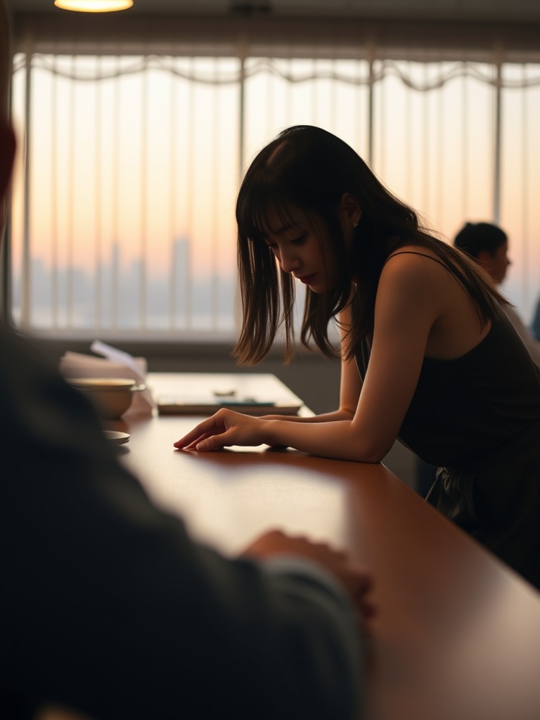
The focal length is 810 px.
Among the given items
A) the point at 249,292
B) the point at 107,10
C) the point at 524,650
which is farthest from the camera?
the point at 107,10

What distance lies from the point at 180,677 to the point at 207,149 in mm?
4485

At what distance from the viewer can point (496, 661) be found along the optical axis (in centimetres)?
54

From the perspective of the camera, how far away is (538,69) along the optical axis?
15.5 feet

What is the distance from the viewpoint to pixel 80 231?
459cm

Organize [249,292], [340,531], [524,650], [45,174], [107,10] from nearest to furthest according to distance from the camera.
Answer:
[524,650], [340,531], [249,292], [107,10], [45,174]

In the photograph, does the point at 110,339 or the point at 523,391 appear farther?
the point at 110,339

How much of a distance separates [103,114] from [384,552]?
13.8 feet

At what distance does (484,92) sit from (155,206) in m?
2.02

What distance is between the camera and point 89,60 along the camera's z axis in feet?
14.9

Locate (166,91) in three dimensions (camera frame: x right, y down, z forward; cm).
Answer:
(-59, -153, 459)

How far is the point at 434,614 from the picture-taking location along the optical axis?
634 millimetres

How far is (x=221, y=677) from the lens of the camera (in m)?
0.36

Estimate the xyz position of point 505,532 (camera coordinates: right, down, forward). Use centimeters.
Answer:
(43, 31, 146)

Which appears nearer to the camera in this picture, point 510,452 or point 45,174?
point 510,452

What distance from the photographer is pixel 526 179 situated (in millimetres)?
4754

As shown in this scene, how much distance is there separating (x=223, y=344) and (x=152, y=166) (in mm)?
1088

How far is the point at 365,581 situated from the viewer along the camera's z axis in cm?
59

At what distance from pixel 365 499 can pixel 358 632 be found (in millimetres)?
575

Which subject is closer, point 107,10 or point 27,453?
point 27,453

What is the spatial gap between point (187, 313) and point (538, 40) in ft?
8.50

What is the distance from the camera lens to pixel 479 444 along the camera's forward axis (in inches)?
59.2

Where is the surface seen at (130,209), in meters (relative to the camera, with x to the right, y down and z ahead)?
(-0.79, -0.85, 4.60)
